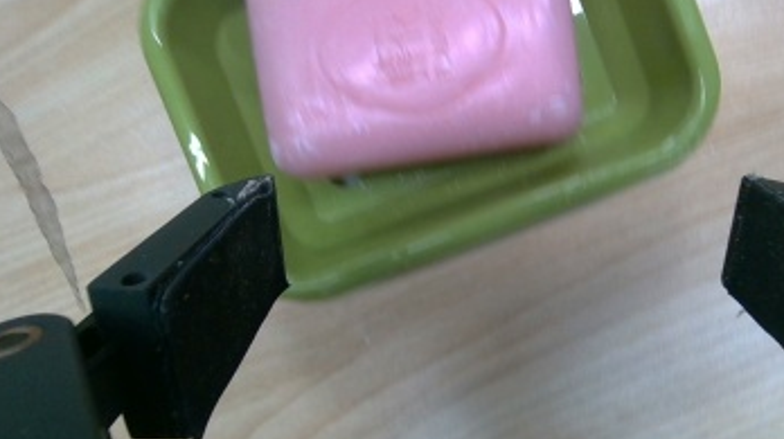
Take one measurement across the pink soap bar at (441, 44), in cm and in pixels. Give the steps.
Actual size: about 7.5 cm
Edge pixels: (257, 72), (573, 25)
Size in pixels = sqrt((573 - 257)^2 + (72 - 25)^2) = 319 px
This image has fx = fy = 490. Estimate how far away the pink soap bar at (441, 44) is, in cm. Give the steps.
Distance from the camera = focal length * actual size / size in pixels = 490 * 7.5 / 319 = 11.5 cm
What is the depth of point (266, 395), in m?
0.16
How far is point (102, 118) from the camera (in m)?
0.16
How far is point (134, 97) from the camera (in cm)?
15.8
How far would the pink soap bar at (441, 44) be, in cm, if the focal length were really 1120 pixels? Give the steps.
Distance from the camera = focal length * actual size / size in pixels = 1120 * 7.5 / 319 = 26.3 cm
